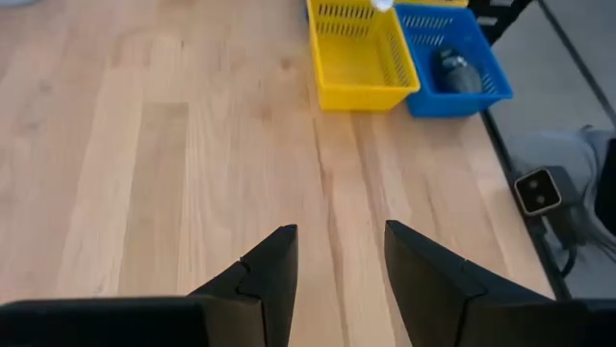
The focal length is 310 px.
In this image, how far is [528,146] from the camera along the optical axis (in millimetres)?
720

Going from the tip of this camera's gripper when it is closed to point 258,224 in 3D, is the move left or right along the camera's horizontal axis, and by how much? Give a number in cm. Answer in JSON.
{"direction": "left", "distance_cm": 6.0}

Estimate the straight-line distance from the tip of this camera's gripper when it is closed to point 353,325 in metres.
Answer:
0.202

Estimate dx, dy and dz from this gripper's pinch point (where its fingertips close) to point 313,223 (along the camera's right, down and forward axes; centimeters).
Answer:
(-0.7, 2.7, 20.0)

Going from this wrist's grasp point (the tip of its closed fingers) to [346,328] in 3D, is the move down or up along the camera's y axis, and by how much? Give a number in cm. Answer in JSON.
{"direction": "down", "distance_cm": 11.4}

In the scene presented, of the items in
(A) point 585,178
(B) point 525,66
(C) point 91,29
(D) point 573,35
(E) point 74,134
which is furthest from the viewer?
(D) point 573,35

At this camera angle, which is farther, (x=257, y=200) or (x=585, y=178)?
(x=585, y=178)

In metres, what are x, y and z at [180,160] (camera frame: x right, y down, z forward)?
(-0.132, -0.017, 0.315)

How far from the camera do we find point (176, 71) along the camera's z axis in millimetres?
362

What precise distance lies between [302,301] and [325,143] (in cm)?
16.9

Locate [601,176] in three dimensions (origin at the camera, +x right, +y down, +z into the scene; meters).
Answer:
(0.622, 0.000, 0.661)

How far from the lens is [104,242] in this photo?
270mm

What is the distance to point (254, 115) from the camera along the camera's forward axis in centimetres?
35.5

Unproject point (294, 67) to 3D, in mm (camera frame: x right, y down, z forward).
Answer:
(-21, -138, 396)

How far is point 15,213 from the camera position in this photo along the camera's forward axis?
0.879 ft

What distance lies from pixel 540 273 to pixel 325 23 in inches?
15.23

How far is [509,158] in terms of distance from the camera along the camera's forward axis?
0.390 metres

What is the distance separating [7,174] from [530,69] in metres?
2.139

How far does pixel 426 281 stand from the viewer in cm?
7.3

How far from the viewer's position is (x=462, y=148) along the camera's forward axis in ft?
1.261

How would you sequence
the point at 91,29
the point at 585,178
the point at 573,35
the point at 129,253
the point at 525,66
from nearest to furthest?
the point at 129,253 → the point at 91,29 → the point at 585,178 → the point at 525,66 → the point at 573,35

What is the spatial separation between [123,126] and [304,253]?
8.92 inches

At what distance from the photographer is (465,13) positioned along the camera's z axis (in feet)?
1.369

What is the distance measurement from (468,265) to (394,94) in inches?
11.77

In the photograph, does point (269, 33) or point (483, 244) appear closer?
point (483, 244)

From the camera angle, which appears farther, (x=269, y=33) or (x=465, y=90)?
(x=269, y=33)

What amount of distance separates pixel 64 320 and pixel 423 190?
0.349 metres
